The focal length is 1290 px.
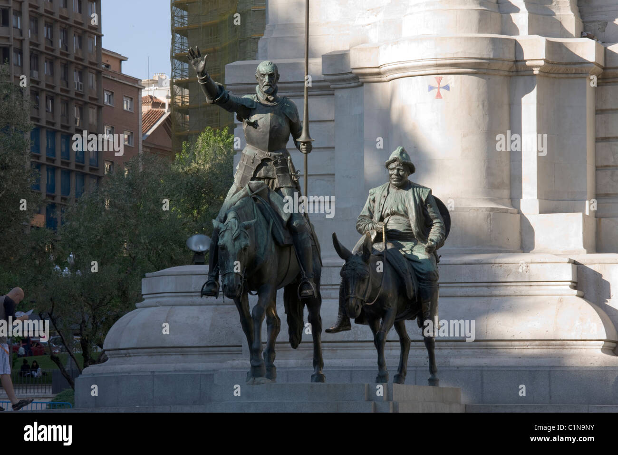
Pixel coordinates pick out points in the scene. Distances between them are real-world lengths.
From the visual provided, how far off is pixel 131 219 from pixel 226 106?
3116cm

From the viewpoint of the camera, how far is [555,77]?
24.4 m

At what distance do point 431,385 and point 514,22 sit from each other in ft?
29.9

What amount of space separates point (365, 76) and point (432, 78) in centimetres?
153

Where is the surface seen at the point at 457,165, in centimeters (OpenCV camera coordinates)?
(272, -114, 2361)

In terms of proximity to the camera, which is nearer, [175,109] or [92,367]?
[92,367]

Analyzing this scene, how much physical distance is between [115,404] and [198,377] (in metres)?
1.57

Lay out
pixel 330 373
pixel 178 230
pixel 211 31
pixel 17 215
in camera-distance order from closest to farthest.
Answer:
1. pixel 330 373
2. pixel 17 215
3. pixel 178 230
4. pixel 211 31

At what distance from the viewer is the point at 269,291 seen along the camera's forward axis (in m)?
17.2

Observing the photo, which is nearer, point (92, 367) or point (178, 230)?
point (92, 367)

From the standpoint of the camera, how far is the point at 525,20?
2456 centimetres

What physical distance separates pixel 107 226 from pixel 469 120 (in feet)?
87.5

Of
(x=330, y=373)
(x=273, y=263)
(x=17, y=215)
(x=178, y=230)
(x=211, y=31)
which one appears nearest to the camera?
(x=273, y=263)

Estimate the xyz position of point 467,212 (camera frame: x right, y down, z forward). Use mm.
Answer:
(2853, -262, 23234)

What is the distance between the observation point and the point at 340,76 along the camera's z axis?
2522 centimetres

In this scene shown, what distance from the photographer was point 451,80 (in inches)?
933

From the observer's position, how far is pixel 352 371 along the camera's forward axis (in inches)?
840

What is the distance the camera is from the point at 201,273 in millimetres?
23688

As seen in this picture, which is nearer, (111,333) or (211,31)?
(111,333)

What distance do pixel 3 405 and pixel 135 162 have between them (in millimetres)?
21183

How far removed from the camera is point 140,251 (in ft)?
152

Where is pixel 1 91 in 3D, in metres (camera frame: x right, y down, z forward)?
(-9.80, -4.34, 41.00)

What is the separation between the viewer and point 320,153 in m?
25.6
